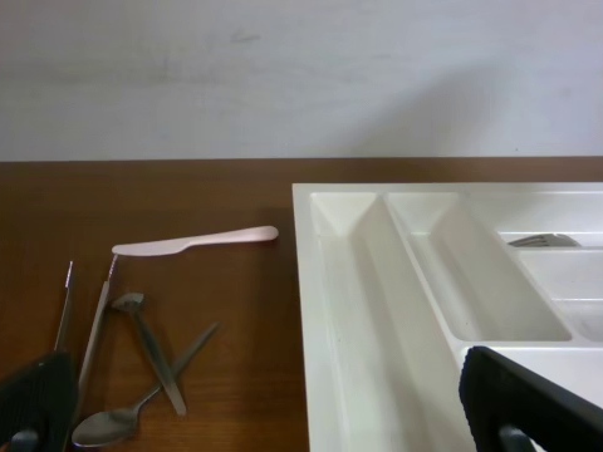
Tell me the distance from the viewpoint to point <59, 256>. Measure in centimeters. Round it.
From the lens, point <59, 256> is about 40cm away.
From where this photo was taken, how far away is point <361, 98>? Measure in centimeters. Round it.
Point <361, 98> has a depth from the camera of 59cm.
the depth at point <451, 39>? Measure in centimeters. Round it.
Point <451, 39> lies at roughly 56cm from the camera.
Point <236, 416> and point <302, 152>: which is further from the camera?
Of point <236, 416> and point <302, 152>, the one sitting further away is point <302, 152>.
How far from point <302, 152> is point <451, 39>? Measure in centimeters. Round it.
The 3D distance between point <451, 39> and point <302, 152> comes to 25cm.
